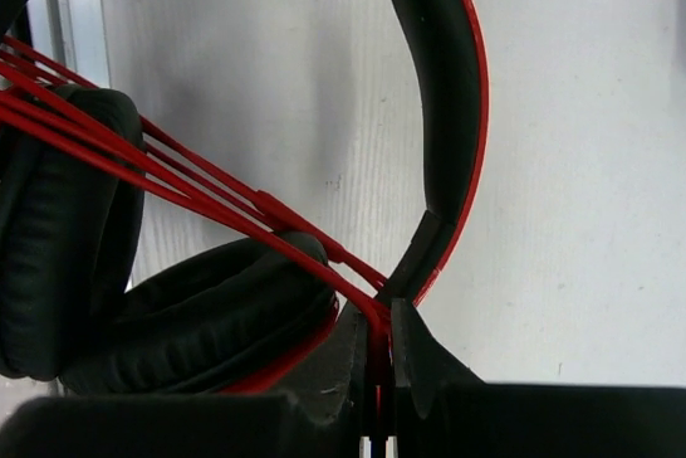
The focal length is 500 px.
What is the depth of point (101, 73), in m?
0.25
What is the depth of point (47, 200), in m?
0.13
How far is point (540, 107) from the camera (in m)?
0.30
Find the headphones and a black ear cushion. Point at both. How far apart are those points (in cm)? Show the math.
Headphones: pixel (69, 157), depth ≈ 12.7 cm
Black ear cushion: pixel (215, 316), depth ≈ 14.1 cm
Difference across the image ≈ 5.5 cm
Depth difference = 14.1 - 12.7 = 1.4 cm
Total distance = √(difference across the image² + depth difference²) = √(5.5² + 1.4²) = 5.7 cm
